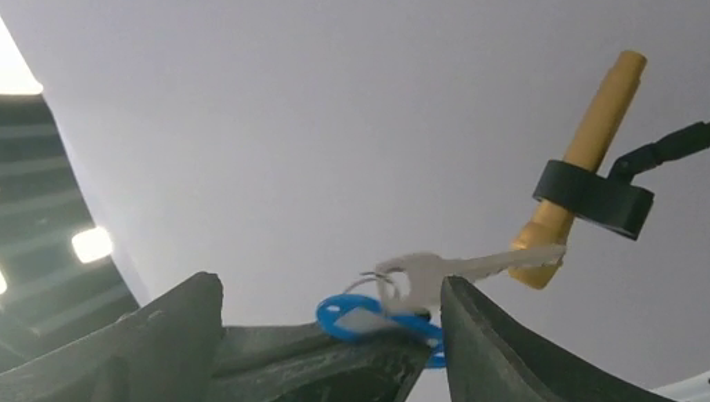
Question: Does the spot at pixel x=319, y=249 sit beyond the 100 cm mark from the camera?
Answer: No

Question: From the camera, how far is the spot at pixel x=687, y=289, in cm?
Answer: About 73 cm

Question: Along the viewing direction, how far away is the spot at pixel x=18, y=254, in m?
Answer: About 2.27 m

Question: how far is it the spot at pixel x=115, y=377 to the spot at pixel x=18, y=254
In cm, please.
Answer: About 253 cm

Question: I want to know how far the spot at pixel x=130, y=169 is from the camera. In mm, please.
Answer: About 899 mm

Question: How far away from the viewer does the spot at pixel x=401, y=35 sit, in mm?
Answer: About 747 mm

